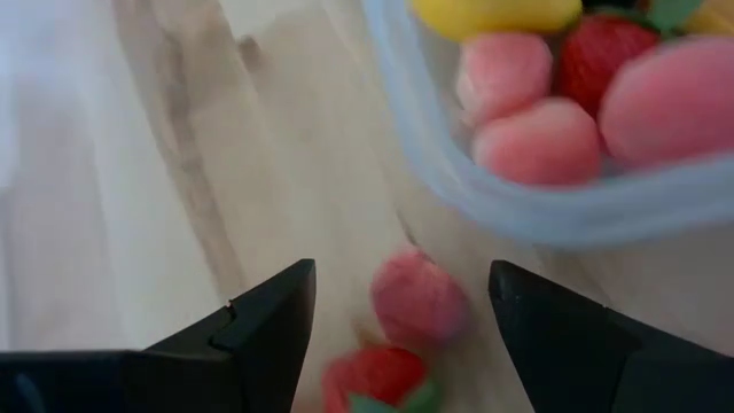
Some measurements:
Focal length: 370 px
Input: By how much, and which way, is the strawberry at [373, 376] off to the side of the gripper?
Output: left 0.9 centimeters
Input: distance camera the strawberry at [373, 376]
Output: 10.5 centimeters
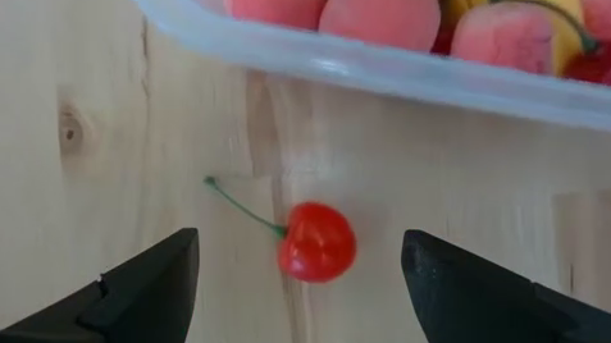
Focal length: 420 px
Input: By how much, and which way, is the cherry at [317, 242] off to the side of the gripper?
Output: right 0.6 centimeters
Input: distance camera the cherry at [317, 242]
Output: 12.8 centimeters
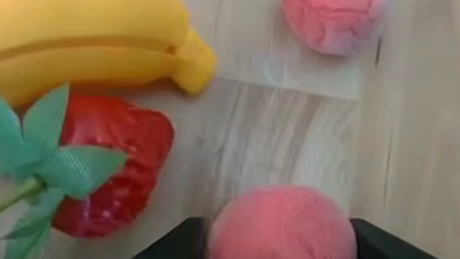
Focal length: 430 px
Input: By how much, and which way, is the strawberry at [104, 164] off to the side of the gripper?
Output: left 3.4 centimeters
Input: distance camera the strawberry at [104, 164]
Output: 7.8 centimeters
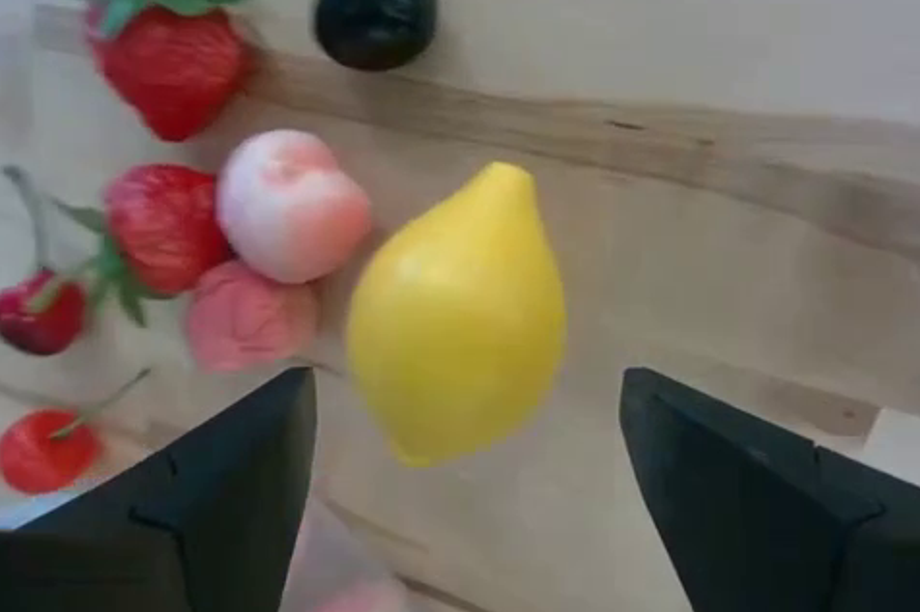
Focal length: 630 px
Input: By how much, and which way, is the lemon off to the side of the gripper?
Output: left 0.6 centimeters
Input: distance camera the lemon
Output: 11.2 centimeters
